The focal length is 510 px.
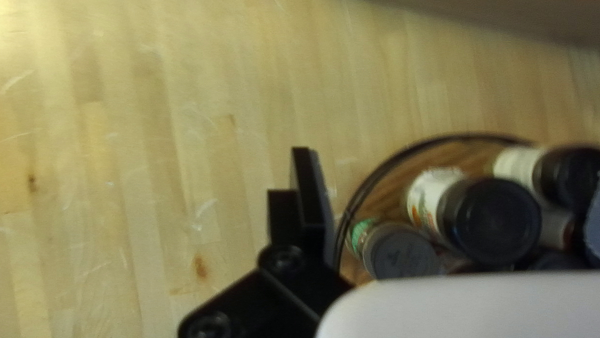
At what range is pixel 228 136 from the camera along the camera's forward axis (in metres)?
0.46

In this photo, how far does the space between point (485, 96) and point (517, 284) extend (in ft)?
1.38

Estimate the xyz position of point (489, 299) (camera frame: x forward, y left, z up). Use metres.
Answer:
(0.080, -0.028, -0.020)

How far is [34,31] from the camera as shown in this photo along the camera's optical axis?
0.44 m

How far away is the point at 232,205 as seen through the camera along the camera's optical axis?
0.46 meters

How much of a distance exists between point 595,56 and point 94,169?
0.47 m

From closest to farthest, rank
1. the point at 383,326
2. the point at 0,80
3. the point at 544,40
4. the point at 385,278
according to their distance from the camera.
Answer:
the point at 383,326, the point at 385,278, the point at 0,80, the point at 544,40

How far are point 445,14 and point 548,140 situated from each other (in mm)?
147

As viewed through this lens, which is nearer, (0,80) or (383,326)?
(383,326)

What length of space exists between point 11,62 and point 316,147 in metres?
0.29

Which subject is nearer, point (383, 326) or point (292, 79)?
point (383, 326)

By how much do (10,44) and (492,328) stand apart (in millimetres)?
485

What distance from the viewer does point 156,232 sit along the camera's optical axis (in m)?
0.46

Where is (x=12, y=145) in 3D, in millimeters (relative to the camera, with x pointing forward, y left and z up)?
(443, 263, 21)

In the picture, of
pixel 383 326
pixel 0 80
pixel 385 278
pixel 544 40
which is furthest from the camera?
pixel 544 40

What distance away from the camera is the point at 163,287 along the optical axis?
0.46m

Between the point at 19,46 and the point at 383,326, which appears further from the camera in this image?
the point at 19,46

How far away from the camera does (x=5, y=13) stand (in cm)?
43.8

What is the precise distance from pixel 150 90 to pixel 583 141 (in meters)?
0.40

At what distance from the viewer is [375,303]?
0.258 feet

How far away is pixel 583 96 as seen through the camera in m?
0.48

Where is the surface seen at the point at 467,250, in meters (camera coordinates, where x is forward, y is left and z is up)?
(0.321, -0.101, -0.050)

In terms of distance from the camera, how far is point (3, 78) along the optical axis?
1.444 ft
